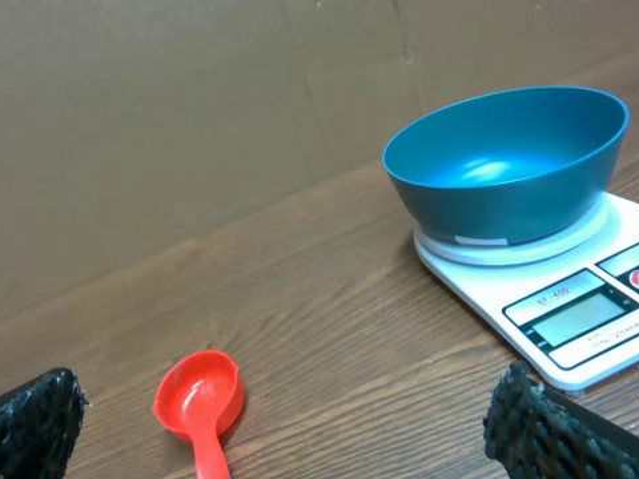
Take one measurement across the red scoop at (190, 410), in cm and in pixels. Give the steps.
Physical size ≈ 6.1 cm
Edge pixels: (153, 404), (234, 419)
Size in the image = √((234 - 153)² + (419 - 404)²) = 82 px
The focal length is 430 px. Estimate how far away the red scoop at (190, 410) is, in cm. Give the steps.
Distance from the camera = focal length × physical size / size in the image = 430 × 6.1 / 82 = 32.0 cm
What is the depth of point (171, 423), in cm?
30.0
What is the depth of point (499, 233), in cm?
29.3
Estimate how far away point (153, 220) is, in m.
0.595
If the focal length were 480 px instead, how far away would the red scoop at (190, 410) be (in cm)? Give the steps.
Distance from the camera = focal length × physical size / size in the image = 480 × 6.1 / 82 = 35.7 cm
